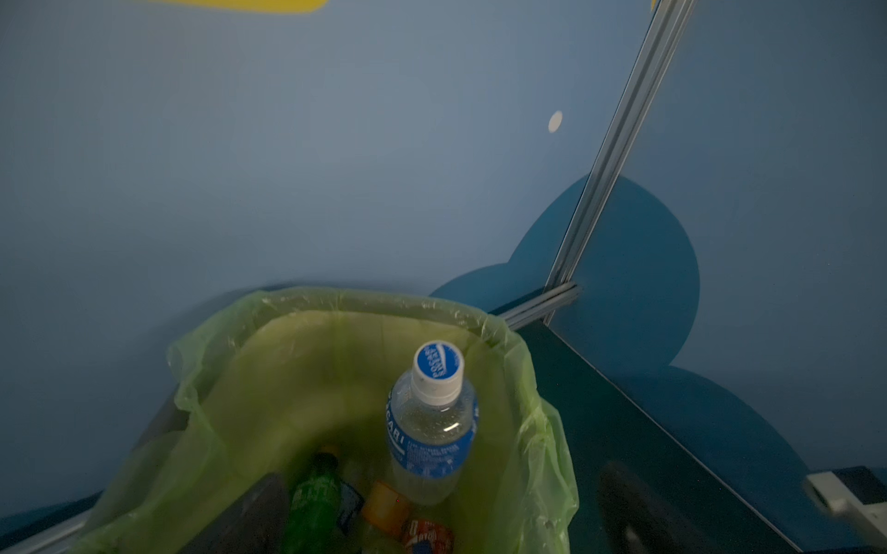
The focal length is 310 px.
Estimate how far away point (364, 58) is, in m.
0.242
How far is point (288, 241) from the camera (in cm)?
29.4
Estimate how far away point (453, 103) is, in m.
0.310
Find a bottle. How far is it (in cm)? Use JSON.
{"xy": [432, 400], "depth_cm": 19.4}
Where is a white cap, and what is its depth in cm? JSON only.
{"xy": [439, 362], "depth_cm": 19.3}
